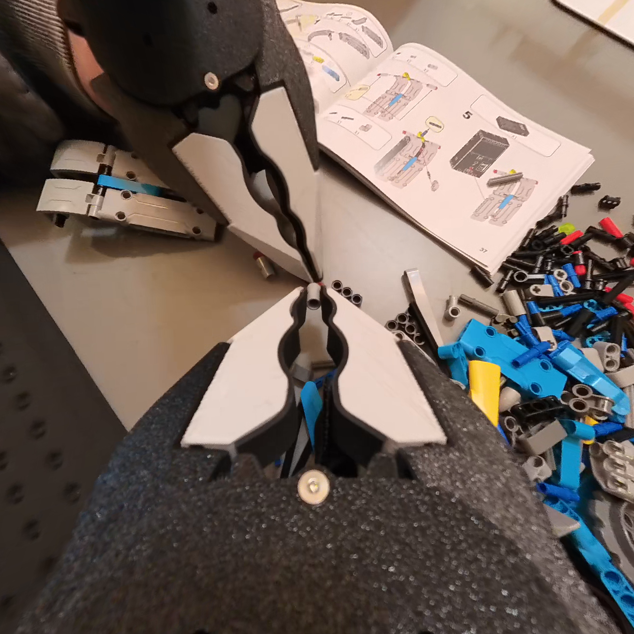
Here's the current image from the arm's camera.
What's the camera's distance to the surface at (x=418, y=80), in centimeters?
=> 21.1cm, roughly.
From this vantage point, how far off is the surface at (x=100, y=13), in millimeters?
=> Maybe 100mm.
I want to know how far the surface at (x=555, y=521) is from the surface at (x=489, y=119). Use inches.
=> About 10.2in apart.
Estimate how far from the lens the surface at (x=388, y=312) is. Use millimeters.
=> Roughly 175mm.
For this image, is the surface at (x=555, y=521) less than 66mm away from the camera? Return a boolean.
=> false
